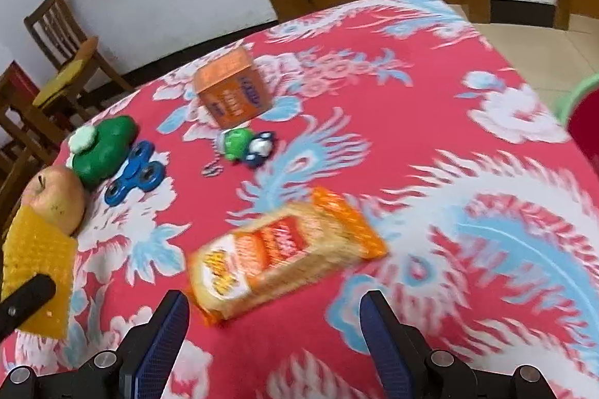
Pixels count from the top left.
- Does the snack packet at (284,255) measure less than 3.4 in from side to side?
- yep
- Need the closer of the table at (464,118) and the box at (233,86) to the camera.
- the table
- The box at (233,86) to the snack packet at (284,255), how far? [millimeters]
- around 140 mm
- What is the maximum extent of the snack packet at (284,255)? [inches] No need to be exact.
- around 4 in
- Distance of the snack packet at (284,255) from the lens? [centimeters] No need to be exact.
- around 15 cm
